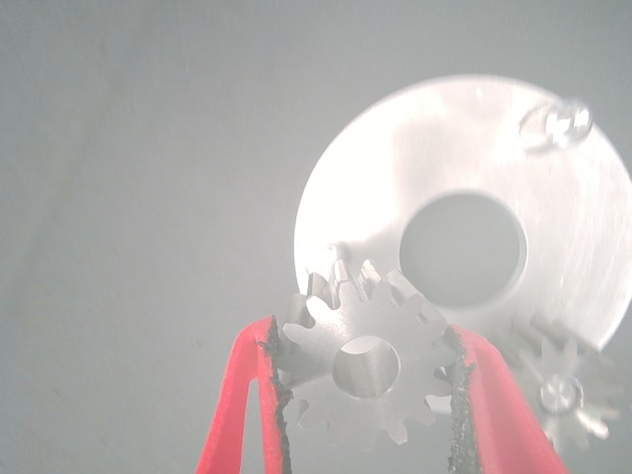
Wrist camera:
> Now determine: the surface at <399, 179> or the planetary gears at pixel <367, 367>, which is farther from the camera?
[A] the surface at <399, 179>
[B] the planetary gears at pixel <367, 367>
[A] the surface at <399, 179>
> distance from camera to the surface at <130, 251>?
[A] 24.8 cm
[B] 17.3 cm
[B] 17.3 cm
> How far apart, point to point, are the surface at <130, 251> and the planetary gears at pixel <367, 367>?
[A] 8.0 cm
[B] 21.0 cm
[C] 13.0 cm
[C] 13.0 cm
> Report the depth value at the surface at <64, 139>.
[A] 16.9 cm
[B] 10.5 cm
[A] 16.9 cm
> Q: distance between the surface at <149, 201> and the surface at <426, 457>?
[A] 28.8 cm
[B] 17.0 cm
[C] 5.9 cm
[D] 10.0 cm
[B] 17.0 cm
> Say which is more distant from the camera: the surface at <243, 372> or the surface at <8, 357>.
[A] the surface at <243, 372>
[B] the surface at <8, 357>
[B] the surface at <8, 357>
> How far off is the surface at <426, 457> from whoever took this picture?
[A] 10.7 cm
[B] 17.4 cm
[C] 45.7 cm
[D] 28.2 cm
[B] 17.4 cm
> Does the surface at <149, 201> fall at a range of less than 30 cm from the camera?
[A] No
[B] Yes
[B] Yes
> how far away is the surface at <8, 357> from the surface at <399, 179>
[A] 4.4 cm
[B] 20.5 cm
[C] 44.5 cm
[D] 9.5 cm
[B] 20.5 cm
